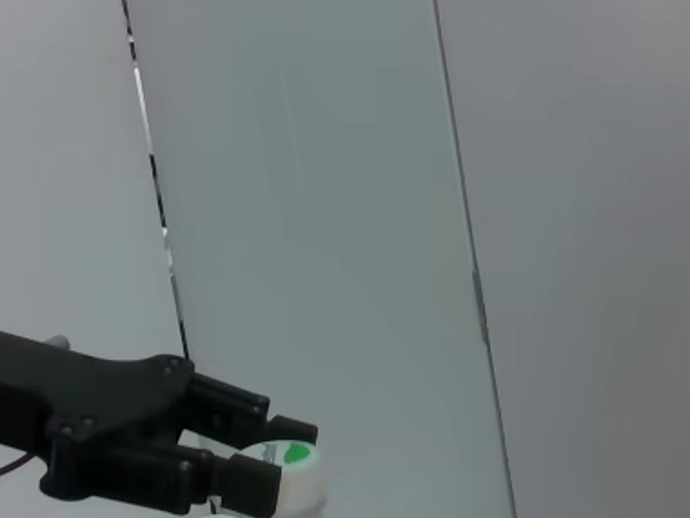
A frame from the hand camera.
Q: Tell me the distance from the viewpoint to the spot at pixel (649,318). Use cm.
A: Around 60.5 cm
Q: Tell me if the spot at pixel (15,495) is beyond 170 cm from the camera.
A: No
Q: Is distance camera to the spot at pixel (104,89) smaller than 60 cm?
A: No
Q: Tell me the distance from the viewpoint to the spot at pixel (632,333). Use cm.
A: Around 61.5 cm
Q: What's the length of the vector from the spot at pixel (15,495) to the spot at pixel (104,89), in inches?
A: Around 14.1 in
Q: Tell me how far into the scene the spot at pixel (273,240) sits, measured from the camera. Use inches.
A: Around 34.6 in
